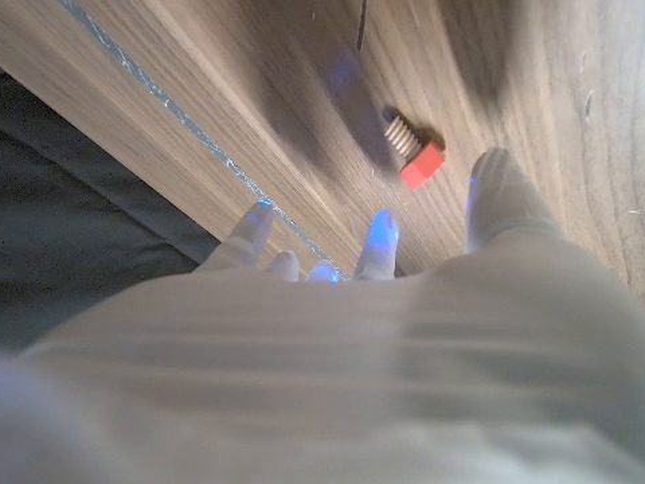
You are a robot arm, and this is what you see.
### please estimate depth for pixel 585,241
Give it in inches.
6.6 in

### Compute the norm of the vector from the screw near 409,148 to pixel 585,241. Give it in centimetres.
11.5 cm

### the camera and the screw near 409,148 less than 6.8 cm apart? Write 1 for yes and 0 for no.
0

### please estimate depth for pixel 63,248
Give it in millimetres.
419 mm

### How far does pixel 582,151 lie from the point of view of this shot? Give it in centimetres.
13.1 cm

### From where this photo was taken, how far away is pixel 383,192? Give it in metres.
0.219 m

